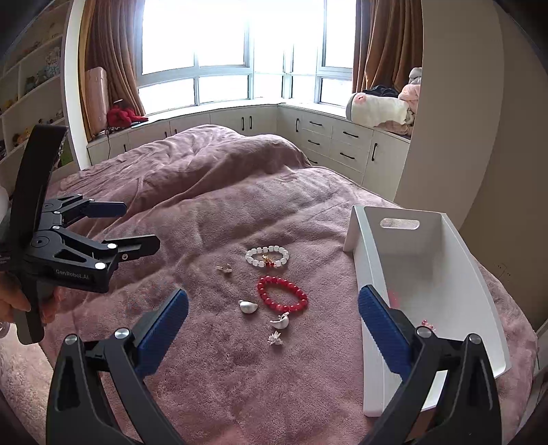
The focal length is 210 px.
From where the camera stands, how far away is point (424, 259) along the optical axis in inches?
12.63

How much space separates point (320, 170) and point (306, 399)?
57.1 centimetres

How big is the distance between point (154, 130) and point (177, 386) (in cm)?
169.8

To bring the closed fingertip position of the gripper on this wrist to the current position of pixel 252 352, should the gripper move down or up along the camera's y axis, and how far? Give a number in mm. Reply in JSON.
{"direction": "down", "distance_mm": 121}

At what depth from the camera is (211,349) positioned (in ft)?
0.765

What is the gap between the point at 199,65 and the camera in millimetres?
1643

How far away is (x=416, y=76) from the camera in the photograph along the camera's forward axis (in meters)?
0.820

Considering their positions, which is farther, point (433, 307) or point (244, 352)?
point (433, 307)

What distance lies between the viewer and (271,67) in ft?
6.960

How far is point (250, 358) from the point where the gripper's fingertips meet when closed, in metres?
0.164

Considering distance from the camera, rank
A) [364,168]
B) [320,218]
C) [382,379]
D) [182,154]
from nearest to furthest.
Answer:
[382,379] < [320,218] < [182,154] < [364,168]

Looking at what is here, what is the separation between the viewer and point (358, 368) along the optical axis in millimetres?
204

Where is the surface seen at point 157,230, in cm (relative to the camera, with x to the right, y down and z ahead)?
(-23.3, 0.6, 37.6)

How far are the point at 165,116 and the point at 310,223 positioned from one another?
168.8cm

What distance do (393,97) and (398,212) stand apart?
123.9 centimetres

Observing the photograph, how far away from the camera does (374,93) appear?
1094 millimetres

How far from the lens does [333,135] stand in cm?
146.8

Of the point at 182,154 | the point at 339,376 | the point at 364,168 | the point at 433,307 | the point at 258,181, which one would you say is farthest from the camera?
the point at 364,168

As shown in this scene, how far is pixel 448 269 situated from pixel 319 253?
233 millimetres

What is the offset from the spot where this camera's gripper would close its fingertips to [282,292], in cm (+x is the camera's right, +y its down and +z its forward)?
(1.1, 6.2, 18.2)

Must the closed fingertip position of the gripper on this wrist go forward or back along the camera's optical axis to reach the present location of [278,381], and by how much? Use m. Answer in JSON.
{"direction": "forward", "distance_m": 0.071}

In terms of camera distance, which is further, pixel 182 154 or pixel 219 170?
pixel 182 154

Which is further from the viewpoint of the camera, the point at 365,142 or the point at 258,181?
the point at 365,142

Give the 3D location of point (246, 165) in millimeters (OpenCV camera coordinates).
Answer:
(-78, -176, 572)

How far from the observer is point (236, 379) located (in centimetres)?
20.3

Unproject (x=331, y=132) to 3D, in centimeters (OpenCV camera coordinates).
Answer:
(44.2, -73.7, 147.5)

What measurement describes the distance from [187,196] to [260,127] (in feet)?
5.431
